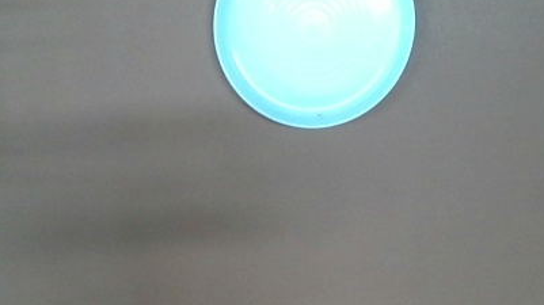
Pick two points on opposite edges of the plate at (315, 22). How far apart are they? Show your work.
True size: about 18.9 cm
Edges: (213, 23), (415, 23)
Size in pixels = 415 - 213 = 202 px
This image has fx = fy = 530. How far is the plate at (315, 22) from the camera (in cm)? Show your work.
Distance from the camera = focal length * true size / size in pixels = 530 * 18.9 / 202 = 49.6 cm
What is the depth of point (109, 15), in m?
0.495
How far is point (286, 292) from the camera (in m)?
0.569
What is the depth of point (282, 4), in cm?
48.9
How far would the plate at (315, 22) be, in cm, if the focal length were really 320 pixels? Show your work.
Distance from the camera = focal length * true size / size in pixels = 320 * 18.9 / 202 = 29.9 cm
